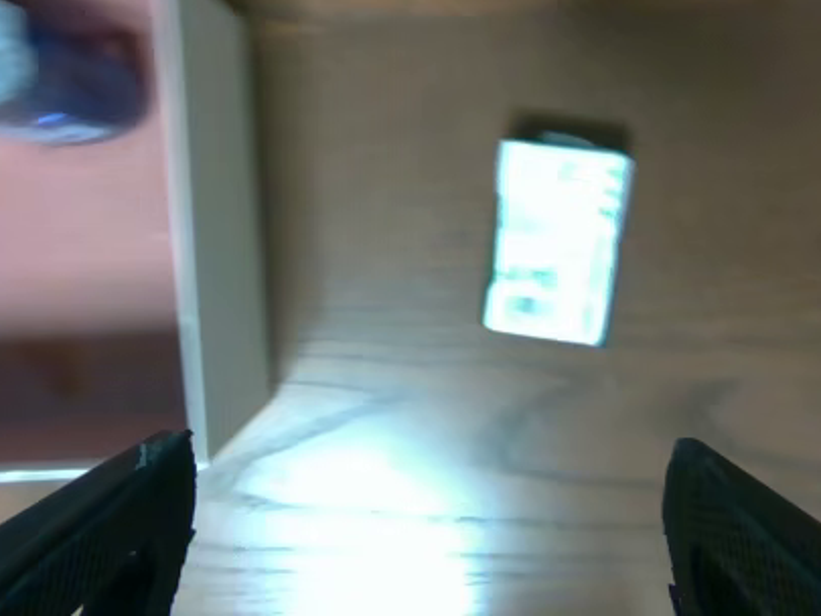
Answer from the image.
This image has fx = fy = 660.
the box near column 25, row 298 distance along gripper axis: 219 mm
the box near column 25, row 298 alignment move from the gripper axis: 204 mm to the left and 91 mm down
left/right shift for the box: 204 mm to the left
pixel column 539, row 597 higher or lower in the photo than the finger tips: lower
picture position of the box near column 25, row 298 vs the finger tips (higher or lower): higher
